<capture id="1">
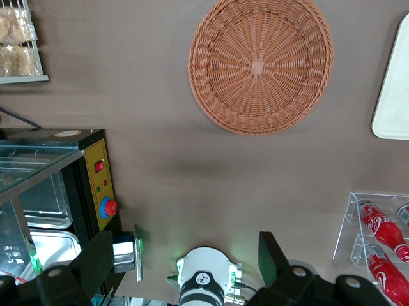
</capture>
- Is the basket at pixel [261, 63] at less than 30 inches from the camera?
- yes
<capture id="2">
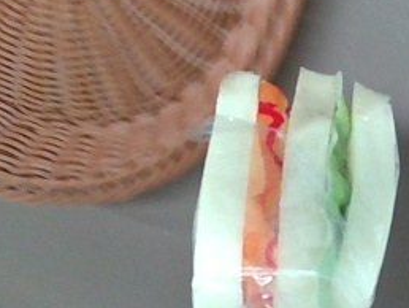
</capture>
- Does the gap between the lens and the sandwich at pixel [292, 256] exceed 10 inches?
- no
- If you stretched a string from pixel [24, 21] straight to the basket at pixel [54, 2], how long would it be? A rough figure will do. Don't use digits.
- one inch
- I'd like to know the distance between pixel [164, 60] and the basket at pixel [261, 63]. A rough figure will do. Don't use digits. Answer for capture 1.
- nine inches
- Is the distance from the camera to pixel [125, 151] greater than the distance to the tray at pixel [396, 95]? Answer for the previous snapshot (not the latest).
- yes
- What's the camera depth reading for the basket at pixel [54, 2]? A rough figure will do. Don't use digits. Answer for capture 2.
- fifteen inches
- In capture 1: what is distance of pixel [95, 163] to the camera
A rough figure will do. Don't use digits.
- twenty-four inches
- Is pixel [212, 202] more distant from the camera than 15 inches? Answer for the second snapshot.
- no
